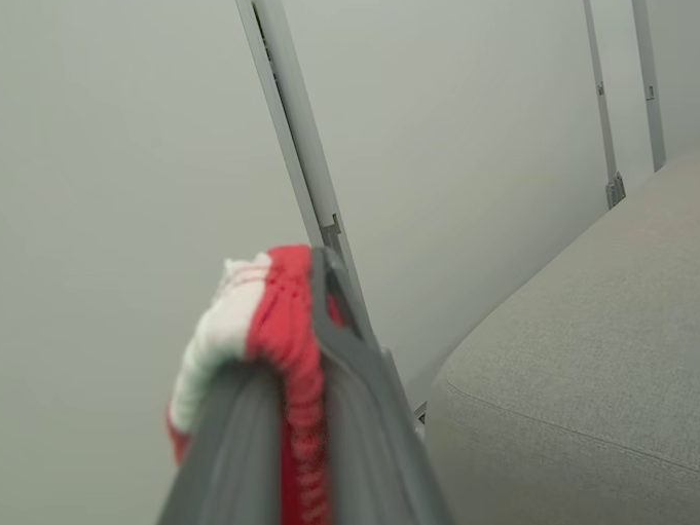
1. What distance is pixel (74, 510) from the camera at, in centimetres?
57.3
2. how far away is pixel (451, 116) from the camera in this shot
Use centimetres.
100.9
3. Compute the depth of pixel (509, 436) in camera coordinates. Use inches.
21.4
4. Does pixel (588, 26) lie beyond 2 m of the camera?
no
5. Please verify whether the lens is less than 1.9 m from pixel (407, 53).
yes
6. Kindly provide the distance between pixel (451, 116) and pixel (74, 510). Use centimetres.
89.5
